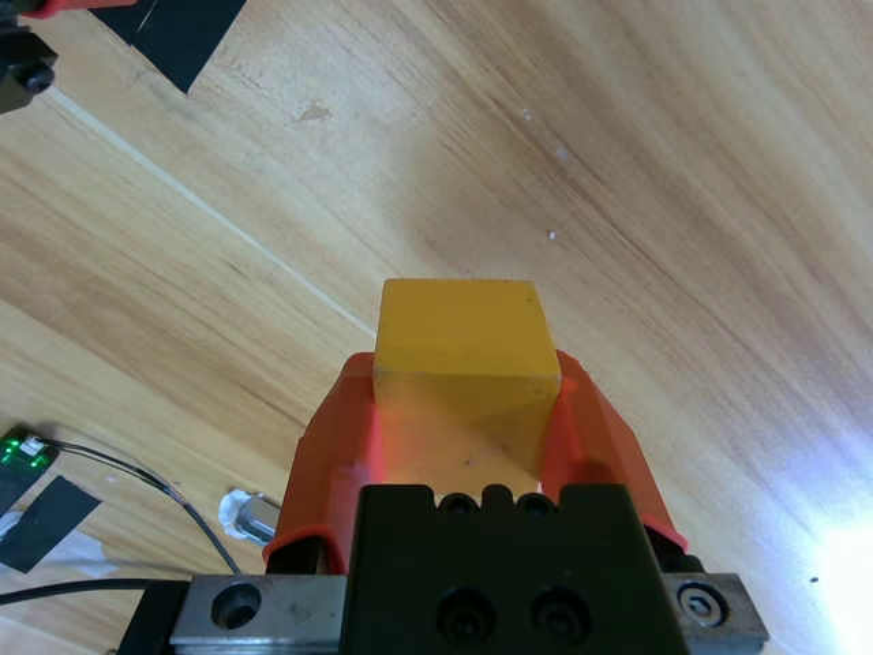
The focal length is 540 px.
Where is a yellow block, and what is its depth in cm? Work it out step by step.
Location: (465, 369)
Opposite edges: (374, 388), (558, 388)
Span in the image = 558 - 374 = 184 px
Actual span ≈ 4.1 cm
Distance = focal length × actual span / span in the image = 540 × 4.1 / 184 = 12.0 cm
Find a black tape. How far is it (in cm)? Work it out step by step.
Location: (62, 505)
Opposite edges: (27, 509), (59, 541)
Span in the image = √((59 - 27)² + (541 - 509)²) = 45 px
Actual span ≈ 2.5 cm
Distance = focal length × actual span / span in the image = 540 × 2.5 / 45 = 30.0 cm
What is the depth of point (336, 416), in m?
0.116
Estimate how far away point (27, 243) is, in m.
0.202
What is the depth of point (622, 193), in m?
0.191
